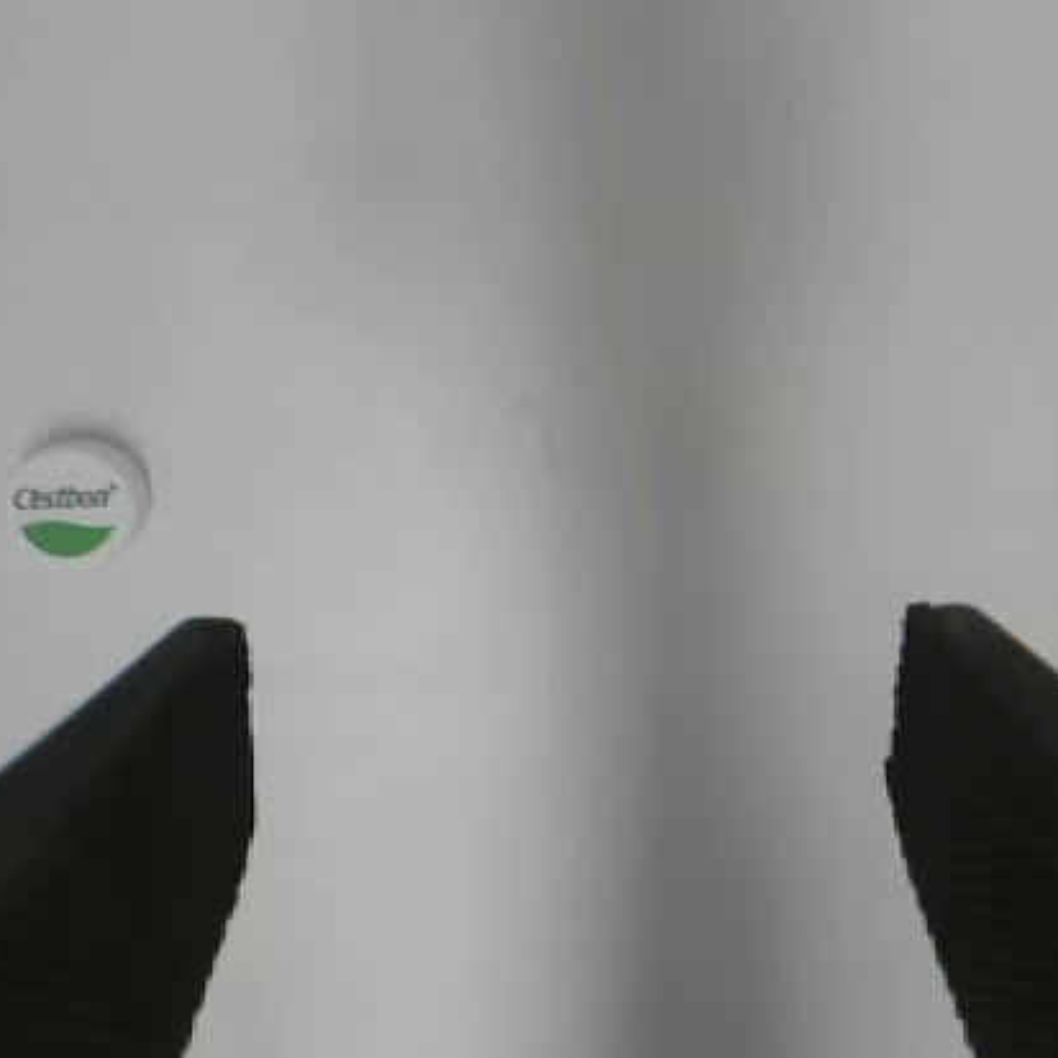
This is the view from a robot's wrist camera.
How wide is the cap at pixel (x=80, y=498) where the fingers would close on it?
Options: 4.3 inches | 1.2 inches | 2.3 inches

1.2 inches

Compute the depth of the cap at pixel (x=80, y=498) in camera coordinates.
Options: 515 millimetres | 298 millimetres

298 millimetres

